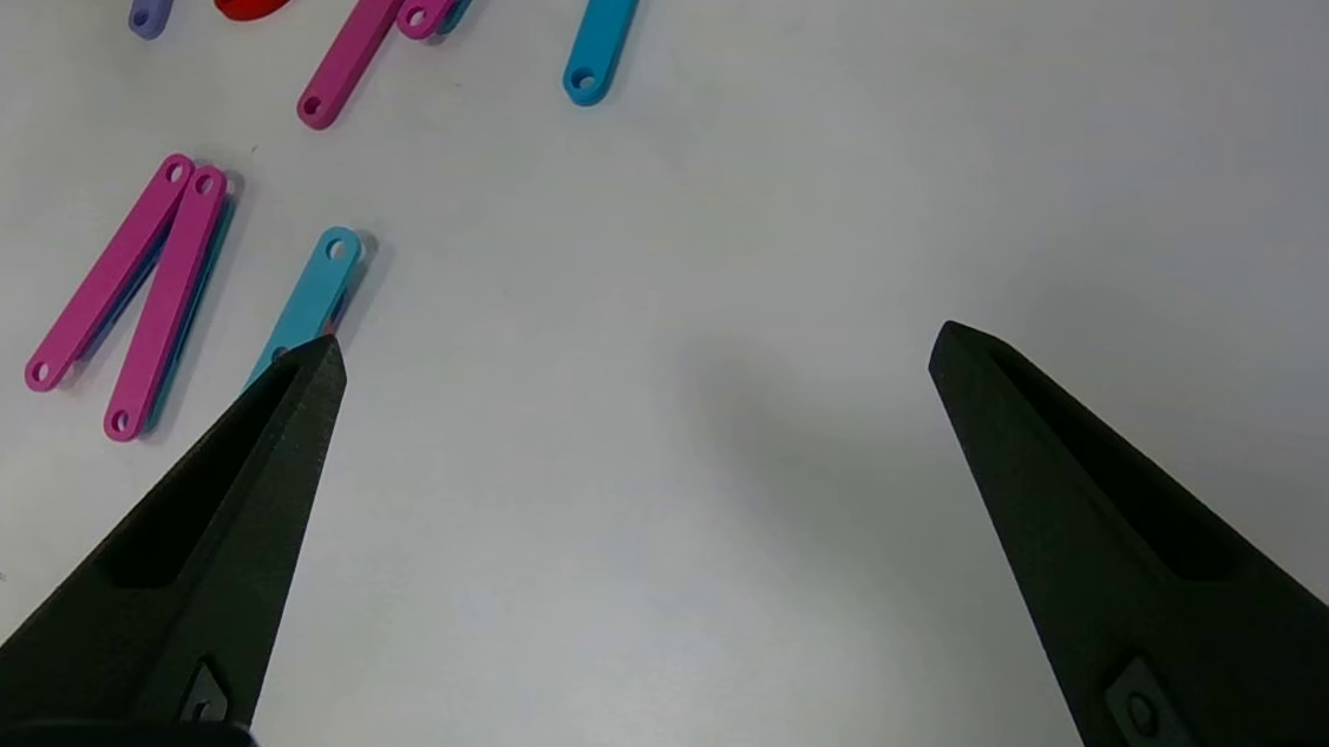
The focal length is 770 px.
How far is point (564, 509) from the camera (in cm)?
28.0
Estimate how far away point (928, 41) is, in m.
0.276
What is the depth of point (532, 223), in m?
0.308
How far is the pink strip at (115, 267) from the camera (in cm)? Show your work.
Physical size ~ 13.1 cm
Opposite edges: (33, 390), (189, 159)
Size in pixels = sqrt((189 - 33)**2 + (390 - 159)**2) = 279 px
Depth = focal length * physical size / size in pixels = 770 * 13.1 / 279 = 36.2 cm
